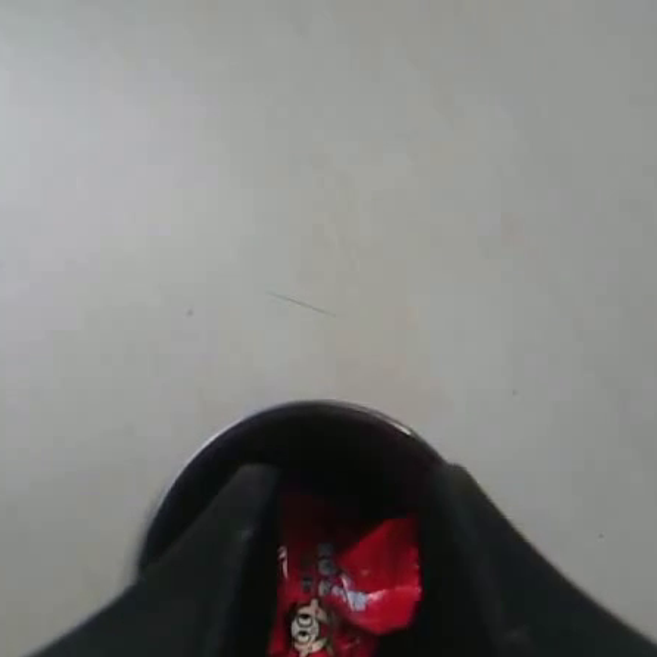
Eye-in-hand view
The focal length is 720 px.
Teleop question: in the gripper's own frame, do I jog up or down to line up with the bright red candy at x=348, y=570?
Down
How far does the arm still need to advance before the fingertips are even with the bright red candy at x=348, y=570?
Approximately 1.0 in
